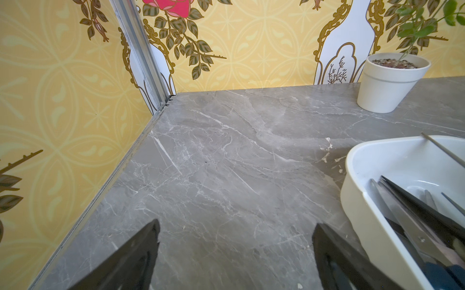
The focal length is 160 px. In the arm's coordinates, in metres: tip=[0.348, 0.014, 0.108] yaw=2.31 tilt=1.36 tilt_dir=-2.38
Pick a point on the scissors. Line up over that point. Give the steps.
Scissors: at (423, 242)
Where the gripper would land: (244, 281)
Offset right in the picture ≈ 0.168 m
Offset up in the picture ≈ 0.018 m
Picture right, in the arm's axes = (cos(yaw), sin(yaw)) = (cos(2.31), sin(2.31)) = (-0.674, 0.739)
Picture up, in the arm's axes = (-sin(yaw), cos(yaw)) = (-0.739, -0.674)
Move = offset right * picture right + offset up * picture up = 0.168 * (-0.674, 0.739) + 0.018 * (-0.739, -0.674) = (-0.127, 0.112) m
Goal = tip + move = (0.348, 0.014) + (-0.127, 0.112) = (0.221, 0.126) m
Length of the move = sqrt((-0.127)^2 + 0.112^2) = 0.169 m
Lined up to begin with (within 0.02 m)? 0.169 >= 0.02, so no
